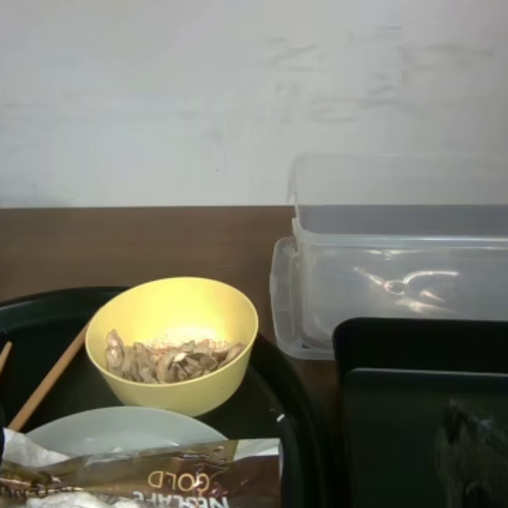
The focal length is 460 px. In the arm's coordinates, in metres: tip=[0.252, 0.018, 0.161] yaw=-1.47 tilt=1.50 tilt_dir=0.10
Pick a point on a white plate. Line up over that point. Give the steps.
White plate: at (110, 429)
Going straight down, the gripper lands: below the picture
Error right in the picture ~ -0.077 m
Error up in the picture ~ 0.131 m
Picture right, in the arm's axes = (cos(yaw), sin(yaw)) = (cos(-1.47), sin(-1.47)) = (0.101, -0.995)
Picture up, in the arm's axes = (-sin(yaw), cos(yaw)) = (0.995, 0.101)
Move = error right * picture right + error up * picture up = -0.077 * (0.101, -0.995) + 0.131 * (0.995, 0.101) = (0.123, 0.090) m
New position = tip + move = (0.252, 0.018) + (0.123, 0.090) = (0.375, 0.108) m
Distance to move = sqrt(0.123**2 + 0.090**2) = 0.152 m
Lined up already (within 0.02 m)? 0.152 >= 0.02, so no
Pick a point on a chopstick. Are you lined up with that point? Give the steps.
Chopstick: at (38, 395)
Going straight down, the gripper lands: below the picture
Error right in the picture ~ -0.140 m
Error up in the picture ~ 0.171 m
Picture right, in the arm's axes = (cos(yaw), sin(yaw)) = (cos(-1.47), sin(-1.47)) = (0.101, -0.995)
Picture up, in the arm's axes = (-sin(yaw), cos(yaw)) = (0.995, 0.101)
Move = error right * picture right + error up * picture up = -0.140 * (0.101, -0.995) + 0.171 * (0.995, 0.101) = (0.156, 0.157) m
New position = tip + move = (0.252, 0.018) + (0.156, 0.157) = (0.408, 0.175) m
Distance to move = sqrt(0.156**2 + 0.157**2) = 0.221 m
Lined up (within 0.02 m)? 0.221 >= 0.02, so no
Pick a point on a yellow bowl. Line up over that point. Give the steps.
Yellow bowl: at (182, 309)
Going straight down, the gripper lands: below the picture
Error right in the picture ~ -0.038 m
Error up in the picture ~ 0.234 m
Picture right, in the arm's axes = (cos(yaw), sin(yaw)) = (cos(-1.47), sin(-1.47)) = (0.101, -0.995)
Picture up, in the arm's axes = (-sin(yaw), cos(yaw)) = (0.995, 0.101)
Move = error right * picture right + error up * picture up = -0.038 * (0.101, -0.995) + 0.234 * (0.995, 0.101) = (0.229, 0.061) m
New position = tip + move = (0.252, 0.018) + (0.229, 0.061) = (0.481, 0.079) m
Distance to move = sqrt(0.229**2 + 0.061**2) = 0.237 m
Lined up already (within 0.02 m)? 0.237 >= 0.02, so no
